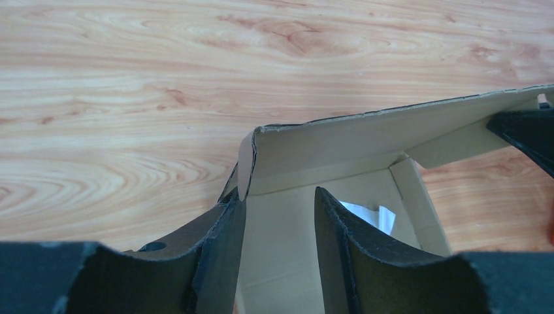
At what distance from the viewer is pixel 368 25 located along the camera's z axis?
396mm

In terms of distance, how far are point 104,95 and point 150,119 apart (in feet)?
0.163

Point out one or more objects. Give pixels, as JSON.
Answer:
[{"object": "box", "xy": [340, 147]}]

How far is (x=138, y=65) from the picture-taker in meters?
0.289

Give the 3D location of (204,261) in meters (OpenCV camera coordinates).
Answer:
(-0.019, 0.025, 0.069)

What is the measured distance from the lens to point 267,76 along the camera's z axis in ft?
1.063

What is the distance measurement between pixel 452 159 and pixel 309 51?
0.207 meters

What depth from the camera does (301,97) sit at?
1.071 feet

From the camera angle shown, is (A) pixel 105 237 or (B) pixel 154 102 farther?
(B) pixel 154 102

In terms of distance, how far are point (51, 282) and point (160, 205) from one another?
23.6 cm

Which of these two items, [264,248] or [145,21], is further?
[145,21]

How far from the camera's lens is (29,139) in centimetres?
24.1

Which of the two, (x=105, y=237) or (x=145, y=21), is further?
(x=145, y=21)

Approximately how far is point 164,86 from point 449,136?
27.2 cm

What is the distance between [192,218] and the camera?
0.252m

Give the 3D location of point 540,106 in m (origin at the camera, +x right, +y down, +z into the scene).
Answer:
(0.168, -0.034, 0.182)

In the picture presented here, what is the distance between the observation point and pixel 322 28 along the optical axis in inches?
14.64

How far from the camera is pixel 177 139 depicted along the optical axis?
0.896 feet
